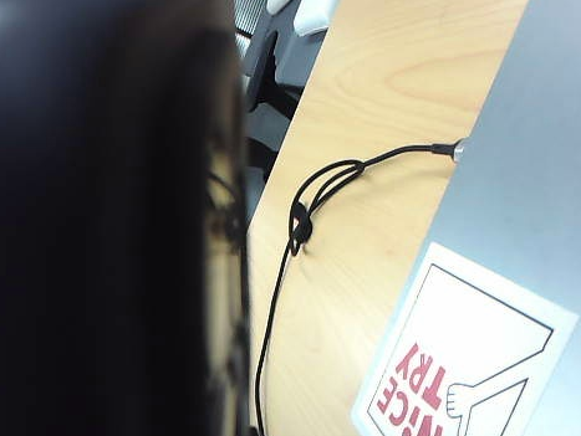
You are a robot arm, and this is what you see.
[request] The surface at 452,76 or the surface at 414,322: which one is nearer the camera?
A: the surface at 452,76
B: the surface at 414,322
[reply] B: the surface at 414,322
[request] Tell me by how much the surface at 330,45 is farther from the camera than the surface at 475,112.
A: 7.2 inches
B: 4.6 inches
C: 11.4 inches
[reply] C: 11.4 inches
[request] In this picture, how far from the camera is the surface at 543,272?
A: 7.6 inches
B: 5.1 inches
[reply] A: 7.6 inches
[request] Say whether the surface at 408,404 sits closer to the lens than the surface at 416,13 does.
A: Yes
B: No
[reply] A: Yes
